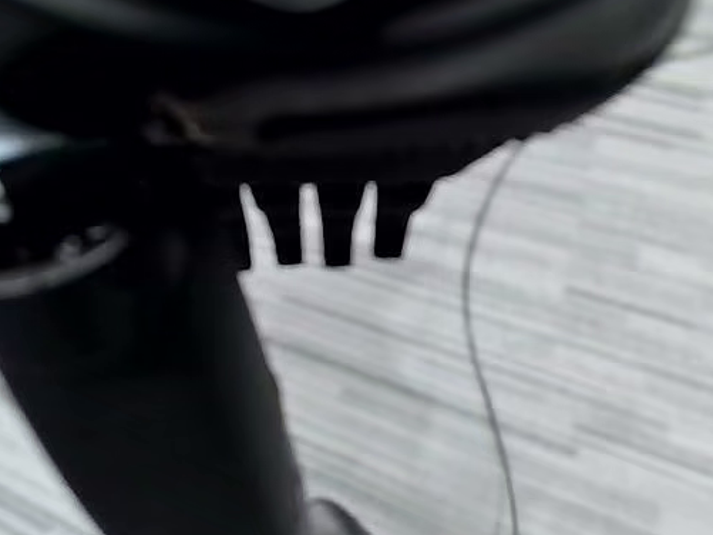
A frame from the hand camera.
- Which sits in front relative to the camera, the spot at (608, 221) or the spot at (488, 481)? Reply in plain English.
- Between the spot at (608, 221) and the spot at (488, 481), the one more in the foreground is the spot at (488, 481).
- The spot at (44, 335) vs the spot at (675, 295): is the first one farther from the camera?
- No
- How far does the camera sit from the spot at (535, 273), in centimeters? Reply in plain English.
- Measured from the camera, the spot at (535, 273) is 72.6 centimetres away.
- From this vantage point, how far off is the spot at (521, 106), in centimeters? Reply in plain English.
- Measured from the camera, the spot at (521, 106) is 5.6 centimetres away.
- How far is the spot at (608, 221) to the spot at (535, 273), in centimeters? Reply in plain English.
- The spot at (535, 273) lies at a distance from the spot at (608, 221) of about 15.4 centimetres.
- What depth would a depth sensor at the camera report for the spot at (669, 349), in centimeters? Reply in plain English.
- From where the picture was taken, the spot at (669, 349) is about 66.9 centimetres away.
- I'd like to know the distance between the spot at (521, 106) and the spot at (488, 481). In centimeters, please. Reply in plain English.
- The 3D distance between the spot at (521, 106) and the spot at (488, 481) comes to 67.5 centimetres.
